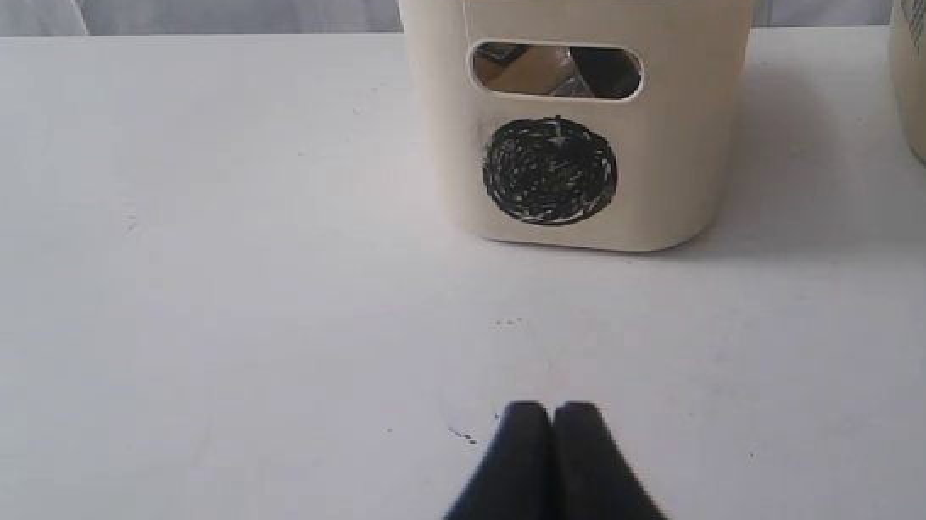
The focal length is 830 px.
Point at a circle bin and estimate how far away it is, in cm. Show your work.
Location: (540, 168)
Edge pixels: (411, 60), (741, 60)
Size in pixels = 741 - 411 = 330 px
Actual size: about 15.3 cm
Distance = focal length * actual size / size in pixels = 830 * 15.3 / 330 = 38.5 cm
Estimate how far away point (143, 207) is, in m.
0.489
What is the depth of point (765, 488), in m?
0.312
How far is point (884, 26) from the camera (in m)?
0.706
